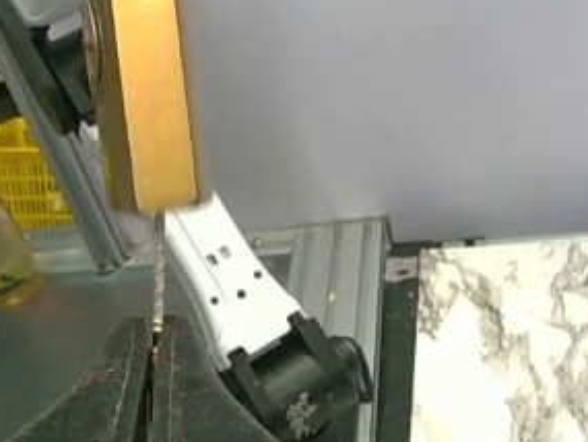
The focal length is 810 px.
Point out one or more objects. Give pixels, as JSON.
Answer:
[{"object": "key", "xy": [157, 286]}]

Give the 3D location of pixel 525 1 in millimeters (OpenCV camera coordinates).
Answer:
(183, -176, 677)

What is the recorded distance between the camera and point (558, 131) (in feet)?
2.464

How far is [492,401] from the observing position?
25.53 inches

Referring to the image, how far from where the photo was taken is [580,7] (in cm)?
67.4

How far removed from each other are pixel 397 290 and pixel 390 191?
0.105 metres

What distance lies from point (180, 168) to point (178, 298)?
702 mm

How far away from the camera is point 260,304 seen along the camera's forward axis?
539 mm

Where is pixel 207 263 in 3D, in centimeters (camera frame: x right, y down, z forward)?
(-5.8, 2.8, 53.5)

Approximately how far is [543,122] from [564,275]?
13.6cm

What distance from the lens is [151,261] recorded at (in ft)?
2.860

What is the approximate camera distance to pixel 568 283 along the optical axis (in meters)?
0.726

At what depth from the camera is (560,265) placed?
745mm

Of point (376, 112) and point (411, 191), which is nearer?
point (376, 112)

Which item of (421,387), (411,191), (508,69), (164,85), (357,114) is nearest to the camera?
(164,85)

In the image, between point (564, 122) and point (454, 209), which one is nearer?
point (564, 122)

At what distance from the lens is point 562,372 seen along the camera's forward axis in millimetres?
656

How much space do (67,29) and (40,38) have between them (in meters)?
0.029
